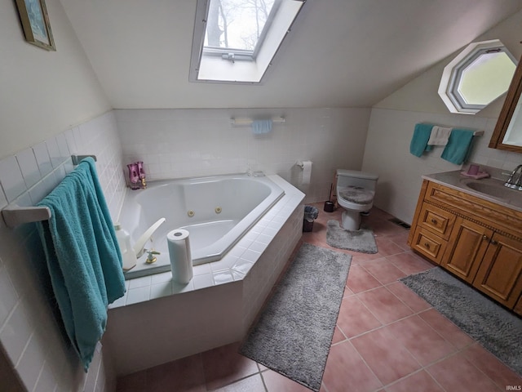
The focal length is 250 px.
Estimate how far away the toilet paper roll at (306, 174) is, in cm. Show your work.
Opposite edges: (306, 161), (306, 184)
Real span ≈ 28.6 cm
Apparent span = 184 - 161 = 23 px
Depth = focal length * real span / apparent span = 250 * 28.6 / 23 = 310.9 cm
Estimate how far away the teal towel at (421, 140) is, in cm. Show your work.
Opposite edges: (423, 122), (419, 157)
Real span ≈ 35.7 cm
Apparent span = sqrt((423 - 419)^2 + (157 - 122)^2) = 35 px
Depth = focal length * real span / apparent span = 250 * 35.7 / 35 = 255.0 cm
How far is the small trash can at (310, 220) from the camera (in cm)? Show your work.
Opposite edges: (311, 205), (309, 232)
Real span ≈ 29.4 cm
Apparent span = sqrt((311 - 309)^2 + (232 - 205)^2) = 27 px
Depth = focal length * real span / apparent span = 250 * 29.4 / 27 = 272.2 cm
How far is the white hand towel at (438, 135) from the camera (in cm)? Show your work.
Opposite edges: (442, 126), (437, 146)
Real span ≈ 19.5 cm
Apparent span = sqrt((442 - 437)^2 + (146 - 126)^2) = 21 px
Depth = focal length * real span / apparent span = 250 * 19.5 / 21 = 232.1 cm
